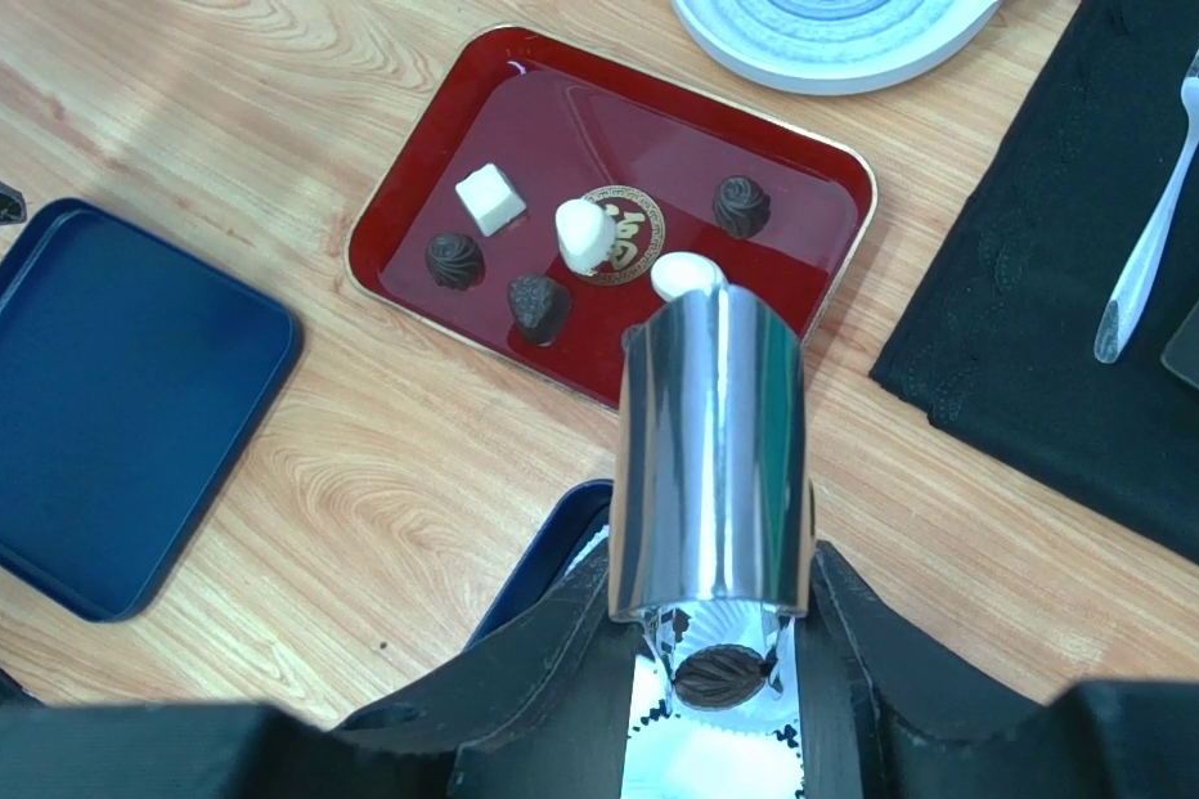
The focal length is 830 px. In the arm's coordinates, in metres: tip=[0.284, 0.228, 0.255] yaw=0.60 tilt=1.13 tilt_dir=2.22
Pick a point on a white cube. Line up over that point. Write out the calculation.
White cube: at (486, 197)
Going straight down, the gripper lands at: (707, 555)
Offset right in the image: about -0.138 m
Offset up in the image: about 0.214 m
Image right, in the arm's axes = (cos(yaw), sin(yaw)) = (cos(0.60), sin(0.60)) = (0.825, 0.565)
Image up, in the arm's axes = (-sin(yaw), cos(yaw)) = (-0.565, 0.825)
Move = offset right * image right + offset up * image up = -0.138 * (0.825, 0.565) + 0.214 * (-0.565, 0.825) = (-0.235, 0.099) m
Goal = tip + move = (0.284, 0.228) + (-0.235, 0.099) = (0.049, 0.327) m
Length of the move = sqrt((-0.235)^2 + 0.099^2) = 0.255 m
Lined up to begin with (within 0.02 m)? 0.255 >= 0.02, so no
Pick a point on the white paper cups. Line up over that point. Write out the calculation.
White paper cups: at (722, 793)
Going straight down, the gripper lands at: (707, 555)
Offset right in the image: about -0.019 m
Offset up in the image: about -0.069 m
Image right, in the arm's axes = (cos(yaw), sin(yaw)) = (cos(0.60), sin(0.60)) = (0.825, 0.565)
Image up, in the arm's axes = (-sin(yaw), cos(yaw)) = (-0.565, 0.825)
Move = offset right * image right + offset up * image up = -0.019 * (0.825, 0.565) + (-0.069) * (-0.565, 0.825) = (0.023, -0.068) m
Goal = tip + move = (0.284, 0.228) + (0.023, -0.068) = (0.307, 0.160) m
Length of the move = sqrt(0.023^2 + (-0.068)^2) = 0.072 m
Lined up to begin with (within 0.02 m)? 0.072 >= 0.02, so no
